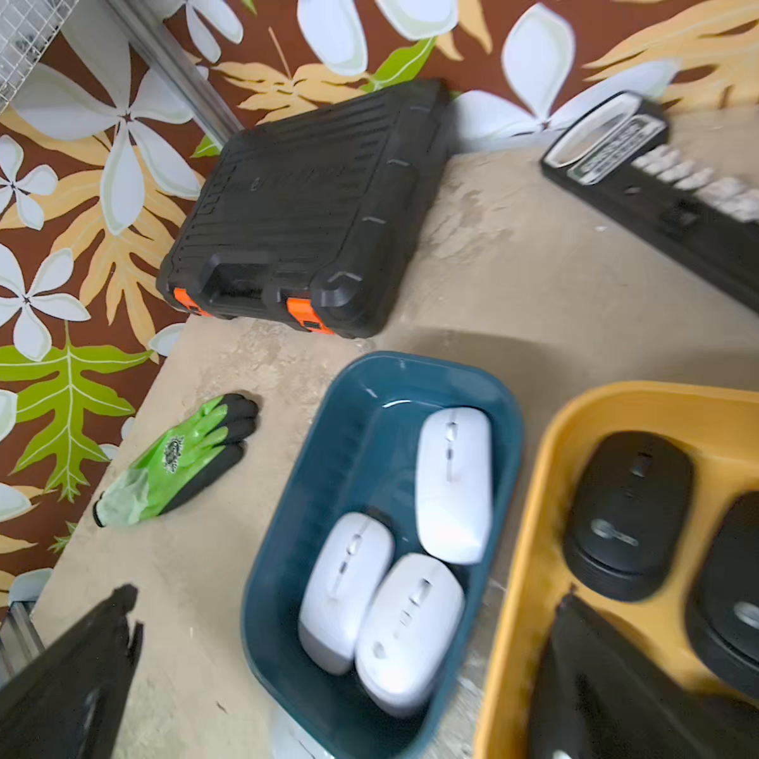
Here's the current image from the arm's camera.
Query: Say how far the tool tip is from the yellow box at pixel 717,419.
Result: Approximately 260 mm.
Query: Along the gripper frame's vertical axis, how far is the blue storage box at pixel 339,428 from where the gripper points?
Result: 120 mm down.
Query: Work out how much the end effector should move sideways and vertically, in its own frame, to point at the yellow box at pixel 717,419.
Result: 213 mm to the right, 38 mm down.
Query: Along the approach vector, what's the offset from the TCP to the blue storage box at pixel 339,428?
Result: Approximately 260 mm.
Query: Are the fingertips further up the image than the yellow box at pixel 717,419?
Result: No.
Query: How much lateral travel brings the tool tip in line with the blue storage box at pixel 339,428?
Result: 1 mm to the right.
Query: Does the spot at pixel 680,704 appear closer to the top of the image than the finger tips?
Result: No.
